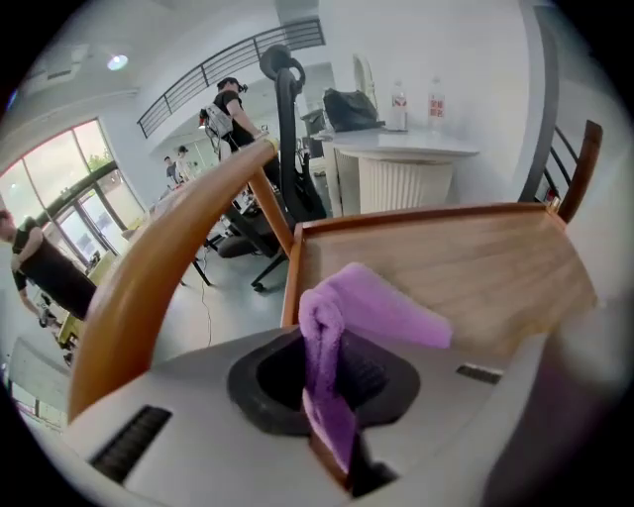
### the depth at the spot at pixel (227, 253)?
about 65.1 cm

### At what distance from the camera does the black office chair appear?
about 39.1 cm

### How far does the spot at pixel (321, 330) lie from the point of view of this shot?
about 9.1 cm

